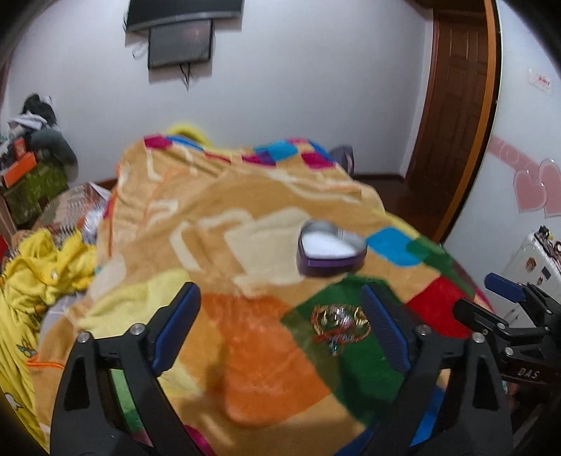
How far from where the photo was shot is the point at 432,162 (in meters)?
1.618

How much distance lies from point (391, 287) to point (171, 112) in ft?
4.839

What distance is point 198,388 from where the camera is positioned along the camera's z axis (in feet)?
0.405

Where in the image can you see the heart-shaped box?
[330,251]

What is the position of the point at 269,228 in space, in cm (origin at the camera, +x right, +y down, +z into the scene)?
(-1.8, 0.3, 35.7)

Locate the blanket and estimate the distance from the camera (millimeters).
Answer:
[245,351], 155 millimeters

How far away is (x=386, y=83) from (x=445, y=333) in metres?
1.960

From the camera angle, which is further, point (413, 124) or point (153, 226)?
point (413, 124)

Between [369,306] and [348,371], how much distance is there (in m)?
0.118

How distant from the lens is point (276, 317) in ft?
0.709

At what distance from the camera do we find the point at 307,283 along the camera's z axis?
0.263m

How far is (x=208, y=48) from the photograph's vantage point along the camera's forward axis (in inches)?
35.25

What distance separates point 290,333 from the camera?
0.190 m

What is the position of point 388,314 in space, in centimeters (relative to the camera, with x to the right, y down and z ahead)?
(4.6, 3.7, 7.8)

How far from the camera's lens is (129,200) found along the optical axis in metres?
0.465

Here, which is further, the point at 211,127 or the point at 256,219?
the point at 211,127

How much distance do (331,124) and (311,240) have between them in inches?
59.69

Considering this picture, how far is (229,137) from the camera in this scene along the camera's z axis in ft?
4.513

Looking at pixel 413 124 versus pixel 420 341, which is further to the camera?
pixel 413 124
